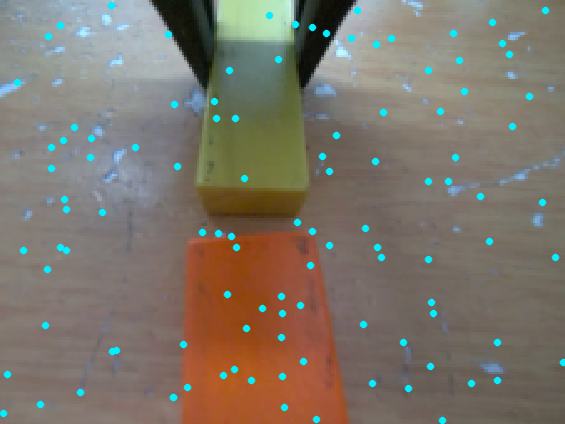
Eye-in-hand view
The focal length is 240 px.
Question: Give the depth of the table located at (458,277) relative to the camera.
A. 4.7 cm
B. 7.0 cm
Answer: B

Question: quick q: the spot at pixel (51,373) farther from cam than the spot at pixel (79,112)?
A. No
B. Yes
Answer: A

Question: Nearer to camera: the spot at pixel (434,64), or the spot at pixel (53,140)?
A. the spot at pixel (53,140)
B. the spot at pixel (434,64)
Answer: A

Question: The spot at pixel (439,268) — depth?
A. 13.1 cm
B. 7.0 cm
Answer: B

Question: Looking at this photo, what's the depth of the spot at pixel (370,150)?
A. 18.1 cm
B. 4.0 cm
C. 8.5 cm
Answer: C

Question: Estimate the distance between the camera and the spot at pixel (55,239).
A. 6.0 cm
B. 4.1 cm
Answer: A

